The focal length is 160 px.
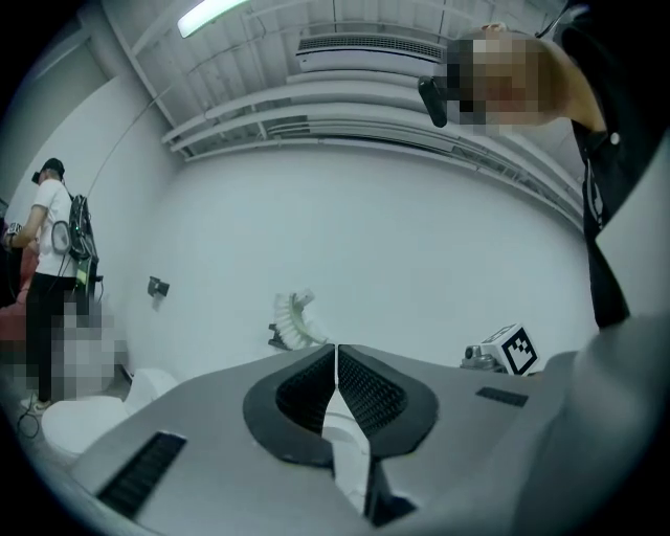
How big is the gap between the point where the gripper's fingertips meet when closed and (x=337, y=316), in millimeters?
661

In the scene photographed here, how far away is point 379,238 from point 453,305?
558 millimetres

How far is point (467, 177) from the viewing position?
3.443 feet

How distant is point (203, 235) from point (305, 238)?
32.28 inches

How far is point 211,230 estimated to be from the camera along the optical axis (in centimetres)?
97.7

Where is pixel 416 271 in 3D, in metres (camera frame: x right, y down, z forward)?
(0.441, 0.022, 0.796)

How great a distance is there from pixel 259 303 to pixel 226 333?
0.879ft

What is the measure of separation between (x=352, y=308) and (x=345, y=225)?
0.478 metres

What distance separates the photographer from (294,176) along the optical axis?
1.096m

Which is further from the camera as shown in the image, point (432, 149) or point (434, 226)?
point (432, 149)

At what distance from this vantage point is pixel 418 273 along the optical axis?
2.599 ft

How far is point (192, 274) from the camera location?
0.870m

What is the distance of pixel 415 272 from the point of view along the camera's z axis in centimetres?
79.4

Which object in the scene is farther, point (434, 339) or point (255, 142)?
point (255, 142)

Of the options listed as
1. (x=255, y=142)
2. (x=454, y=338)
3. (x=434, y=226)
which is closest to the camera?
(x=454, y=338)

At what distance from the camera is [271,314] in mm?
766

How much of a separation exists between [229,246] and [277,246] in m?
0.354

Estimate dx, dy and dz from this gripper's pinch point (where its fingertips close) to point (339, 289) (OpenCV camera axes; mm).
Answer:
(18, 57, 680)

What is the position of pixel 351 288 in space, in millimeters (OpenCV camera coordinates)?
(84, 105, 788)

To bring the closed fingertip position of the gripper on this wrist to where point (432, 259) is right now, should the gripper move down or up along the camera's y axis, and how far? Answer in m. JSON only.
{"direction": "up", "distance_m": 0.102}

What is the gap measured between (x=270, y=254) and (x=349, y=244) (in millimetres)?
457

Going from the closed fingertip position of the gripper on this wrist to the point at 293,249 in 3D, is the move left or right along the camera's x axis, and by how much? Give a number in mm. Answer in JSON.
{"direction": "left", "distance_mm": 242}

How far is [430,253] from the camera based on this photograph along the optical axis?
2.711 ft

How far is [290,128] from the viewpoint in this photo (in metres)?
1.134

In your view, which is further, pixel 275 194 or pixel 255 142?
pixel 255 142

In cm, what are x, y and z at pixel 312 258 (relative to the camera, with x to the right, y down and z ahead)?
(-12.2, -5.3, 85.6)

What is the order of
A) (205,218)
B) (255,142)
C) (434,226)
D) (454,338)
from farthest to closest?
(255,142), (205,218), (434,226), (454,338)
